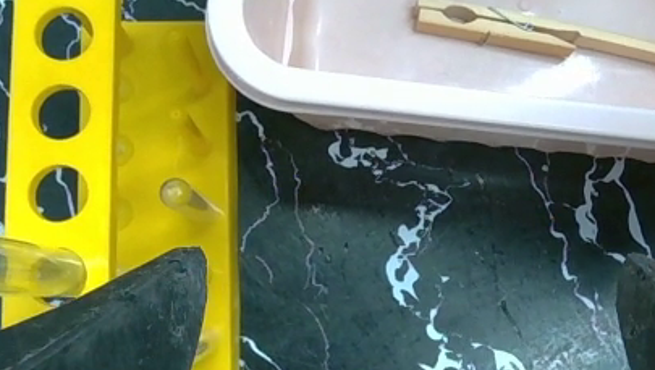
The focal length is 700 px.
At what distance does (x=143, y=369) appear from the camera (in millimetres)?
122

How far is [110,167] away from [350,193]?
0.13 metres

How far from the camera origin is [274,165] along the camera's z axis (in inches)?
14.77

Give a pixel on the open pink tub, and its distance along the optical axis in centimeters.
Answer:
(587, 123), 23.2 centimeters

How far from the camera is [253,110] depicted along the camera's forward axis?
37.9cm

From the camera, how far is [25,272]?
0.23 m

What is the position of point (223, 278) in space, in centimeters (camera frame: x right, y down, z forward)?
(-4.9, 4.6, 35.3)

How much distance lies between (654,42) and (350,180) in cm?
19.3

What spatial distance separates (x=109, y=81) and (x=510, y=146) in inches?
8.15

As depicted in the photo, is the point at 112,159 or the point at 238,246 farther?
the point at 238,246

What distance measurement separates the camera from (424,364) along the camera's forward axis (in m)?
0.36

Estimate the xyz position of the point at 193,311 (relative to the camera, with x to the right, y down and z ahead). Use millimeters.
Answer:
(-27, 26, 148)

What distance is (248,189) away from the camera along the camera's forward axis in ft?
1.22

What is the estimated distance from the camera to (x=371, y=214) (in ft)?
1.22

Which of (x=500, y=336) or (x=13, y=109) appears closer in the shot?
(x=13, y=109)

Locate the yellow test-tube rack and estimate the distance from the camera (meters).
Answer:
[94,191], 0.281 meters

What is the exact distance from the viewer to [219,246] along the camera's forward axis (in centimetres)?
35.4

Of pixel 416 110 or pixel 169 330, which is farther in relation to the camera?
pixel 416 110

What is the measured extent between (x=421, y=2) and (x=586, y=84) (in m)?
0.10
